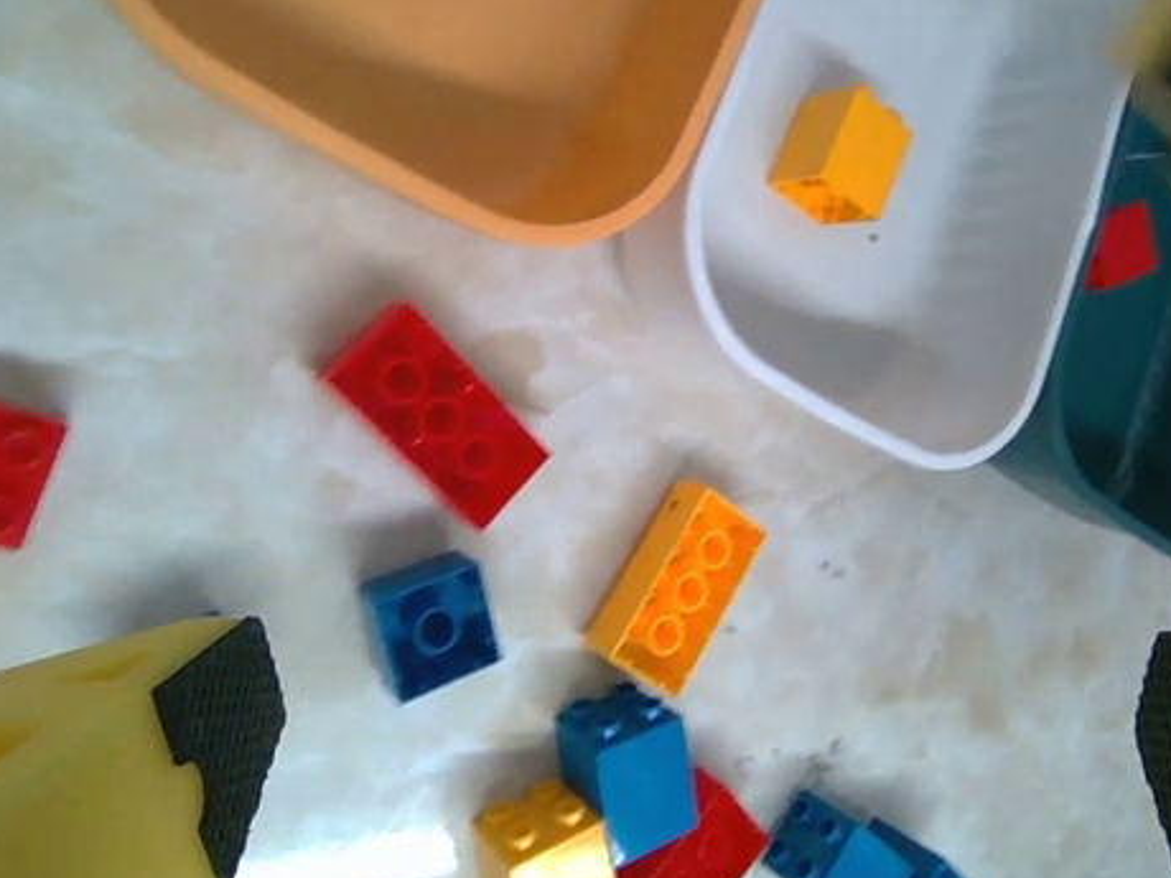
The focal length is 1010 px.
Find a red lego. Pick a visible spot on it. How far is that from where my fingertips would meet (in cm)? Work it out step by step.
Where the fingertips would meet: pixel (709, 674), depth: about 9.4 cm
Red lego: pixel (398, 375), depth: about 28.2 cm
Forward = object depth - fingertip depth = 28.2 - 9.4 = 18.8 cm
Right of the fingertips: about -8.6 cm
Down from the fingertips: about -1.5 cm
Straight-line distance = sqrt(forward^2 + right^2 + down^2) = sqrt(18.8^2 + (-8.6)^2 + (-1.5)^2) = 20.7 cm
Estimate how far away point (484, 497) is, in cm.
29.6
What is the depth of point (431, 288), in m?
0.308
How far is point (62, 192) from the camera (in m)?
0.255
